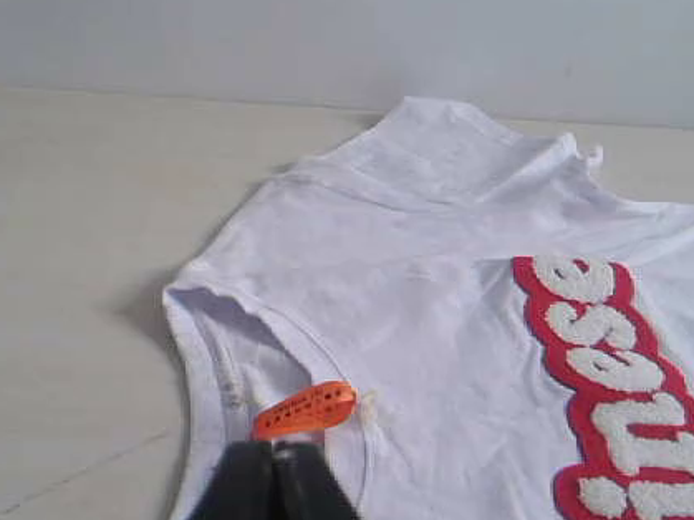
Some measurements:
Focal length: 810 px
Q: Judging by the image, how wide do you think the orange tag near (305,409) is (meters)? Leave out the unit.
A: 0.018
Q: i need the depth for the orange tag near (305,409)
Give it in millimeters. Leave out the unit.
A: 355
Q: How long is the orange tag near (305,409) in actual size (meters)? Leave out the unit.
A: 0.049
